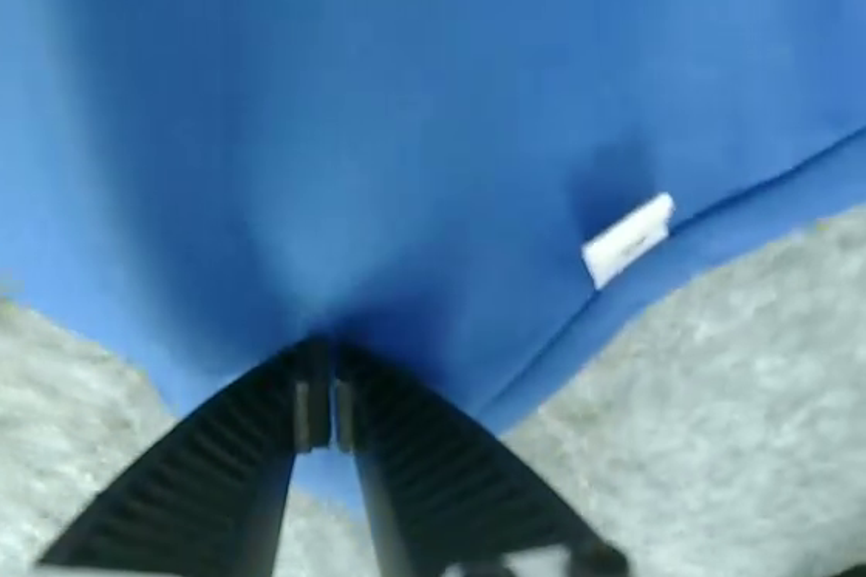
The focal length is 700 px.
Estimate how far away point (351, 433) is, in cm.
12.0
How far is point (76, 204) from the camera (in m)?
0.12
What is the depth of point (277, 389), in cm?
11.8
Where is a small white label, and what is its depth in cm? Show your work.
Location: (630, 242)
Opposite edges: (587, 270), (673, 202)
Span in pixels = sqrt((673 - 587)**2 + (270 - 202)**2) = 110 px
Actual span ~ 1.9 cm
Depth = focal length * actual span / span in pixels = 700 * 1.9 / 110 = 12.1 cm
